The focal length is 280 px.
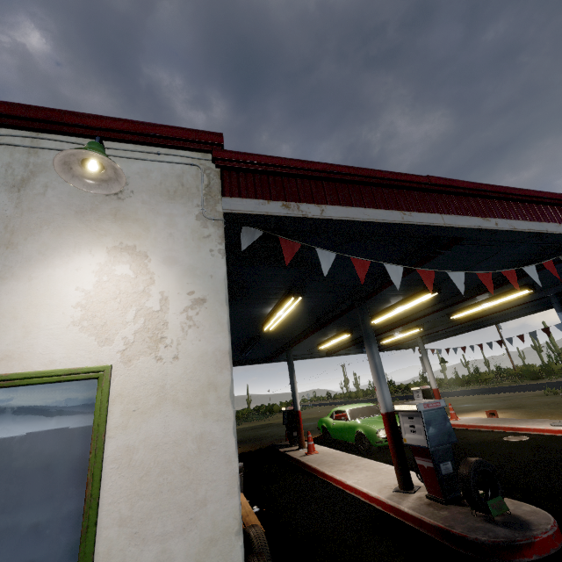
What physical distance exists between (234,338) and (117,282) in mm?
7973

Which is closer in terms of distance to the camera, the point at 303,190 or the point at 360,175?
the point at 303,190

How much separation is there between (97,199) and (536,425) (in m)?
13.4

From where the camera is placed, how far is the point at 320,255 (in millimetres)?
3514

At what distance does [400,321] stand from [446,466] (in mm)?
6407

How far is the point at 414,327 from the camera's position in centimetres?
1259

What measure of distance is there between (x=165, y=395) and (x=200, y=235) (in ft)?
4.76

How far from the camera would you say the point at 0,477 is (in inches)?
68.8

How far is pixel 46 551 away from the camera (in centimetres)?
168

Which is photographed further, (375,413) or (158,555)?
(375,413)

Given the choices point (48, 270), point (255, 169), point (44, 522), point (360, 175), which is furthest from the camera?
point (360, 175)

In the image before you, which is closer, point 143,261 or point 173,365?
point 173,365

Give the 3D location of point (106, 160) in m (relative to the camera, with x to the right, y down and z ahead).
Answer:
(-1.31, -0.90, 2.11)

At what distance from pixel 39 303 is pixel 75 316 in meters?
0.27

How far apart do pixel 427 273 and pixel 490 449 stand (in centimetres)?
769

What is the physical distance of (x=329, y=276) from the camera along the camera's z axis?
577 cm

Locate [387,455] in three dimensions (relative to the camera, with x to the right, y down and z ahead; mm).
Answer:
(3438, 5617, 9055)

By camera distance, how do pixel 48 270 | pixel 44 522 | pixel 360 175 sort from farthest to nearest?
pixel 360 175 > pixel 48 270 > pixel 44 522

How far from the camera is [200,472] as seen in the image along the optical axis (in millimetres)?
1991

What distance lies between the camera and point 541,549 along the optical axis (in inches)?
133

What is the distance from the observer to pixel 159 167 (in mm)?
2938

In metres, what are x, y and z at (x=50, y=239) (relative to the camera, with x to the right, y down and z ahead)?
(-1.93, -0.35, 2.35)

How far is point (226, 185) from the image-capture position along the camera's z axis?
3.11m
